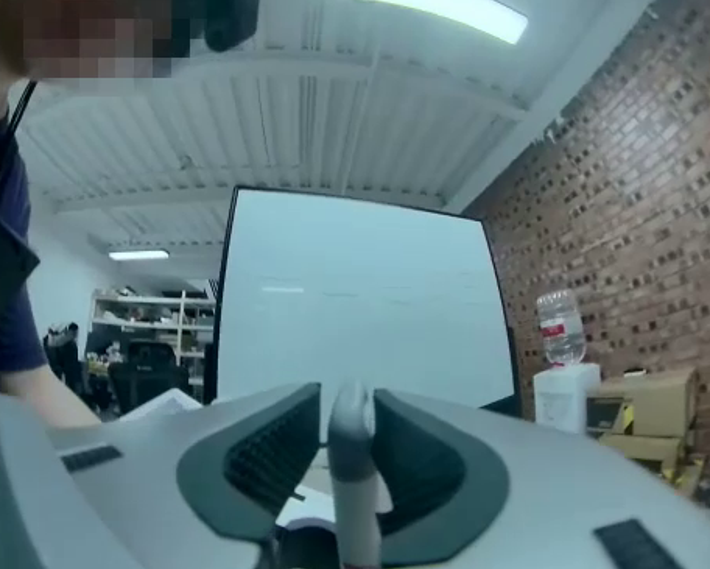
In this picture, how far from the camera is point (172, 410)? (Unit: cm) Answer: 11.3 centimetres
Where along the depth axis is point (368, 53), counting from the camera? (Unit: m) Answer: 1.178 metres
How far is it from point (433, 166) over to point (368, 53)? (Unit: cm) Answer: 141.6 centimetres
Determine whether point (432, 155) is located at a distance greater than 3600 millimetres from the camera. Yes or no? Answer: No
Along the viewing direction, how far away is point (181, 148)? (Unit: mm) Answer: 1727 millimetres
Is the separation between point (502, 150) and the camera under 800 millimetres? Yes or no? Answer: No
